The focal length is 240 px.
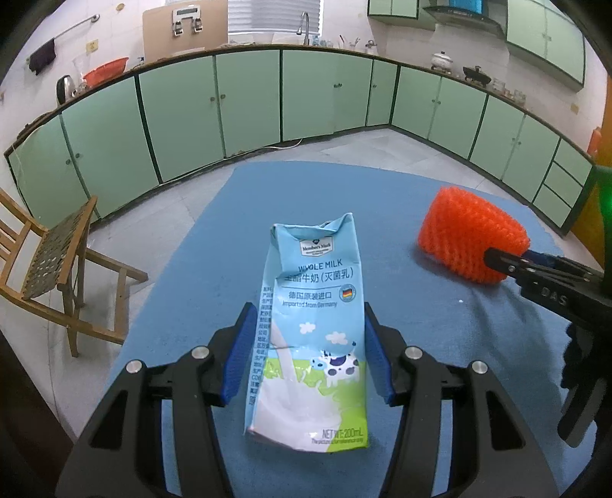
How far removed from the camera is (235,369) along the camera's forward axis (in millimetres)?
76

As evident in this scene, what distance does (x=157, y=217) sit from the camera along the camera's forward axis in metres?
1.046

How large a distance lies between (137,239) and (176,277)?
1034 mm

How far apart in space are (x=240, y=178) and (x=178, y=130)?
3.644 feet

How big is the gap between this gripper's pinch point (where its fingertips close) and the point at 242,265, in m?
0.096

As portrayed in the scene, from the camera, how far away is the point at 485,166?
5.085 feet

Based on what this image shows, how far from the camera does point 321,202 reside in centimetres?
27.0

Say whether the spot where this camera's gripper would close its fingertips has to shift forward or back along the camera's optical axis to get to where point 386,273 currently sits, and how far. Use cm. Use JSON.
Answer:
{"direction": "forward", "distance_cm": 7.1}

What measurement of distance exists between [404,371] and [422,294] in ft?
0.445

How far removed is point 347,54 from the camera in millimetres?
1308

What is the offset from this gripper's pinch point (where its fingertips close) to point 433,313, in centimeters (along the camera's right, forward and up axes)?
(10.5, 4.2, -1.8)

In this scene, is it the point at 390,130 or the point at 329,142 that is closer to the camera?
the point at 329,142

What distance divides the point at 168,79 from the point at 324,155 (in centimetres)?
112.6

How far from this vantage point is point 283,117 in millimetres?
1413

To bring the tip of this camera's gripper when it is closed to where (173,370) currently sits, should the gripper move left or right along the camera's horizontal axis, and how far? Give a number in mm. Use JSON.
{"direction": "left", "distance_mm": 44}

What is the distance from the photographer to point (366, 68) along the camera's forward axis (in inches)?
58.91

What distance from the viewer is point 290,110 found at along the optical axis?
140.4 centimetres

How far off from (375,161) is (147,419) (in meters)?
1.713

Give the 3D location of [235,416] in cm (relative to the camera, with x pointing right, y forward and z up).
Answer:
(-4.7, 11.8, -10.6)

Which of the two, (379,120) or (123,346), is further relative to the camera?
(379,120)

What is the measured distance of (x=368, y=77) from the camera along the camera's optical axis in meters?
1.579

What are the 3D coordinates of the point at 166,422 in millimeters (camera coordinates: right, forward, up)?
(-97, 106, -117)

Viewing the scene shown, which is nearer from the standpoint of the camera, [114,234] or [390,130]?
[114,234]

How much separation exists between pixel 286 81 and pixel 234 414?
1.642 m

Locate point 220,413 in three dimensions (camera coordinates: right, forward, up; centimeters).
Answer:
(-5.7, 11.8, -10.5)

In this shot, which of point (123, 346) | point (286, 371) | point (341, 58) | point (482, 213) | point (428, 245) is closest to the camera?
point (286, 371)

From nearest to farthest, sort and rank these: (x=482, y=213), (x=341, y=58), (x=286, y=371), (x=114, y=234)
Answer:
(x=286, y=371) → (x=482, y=213) → (x=114, y=234) → (x=341, y=58)
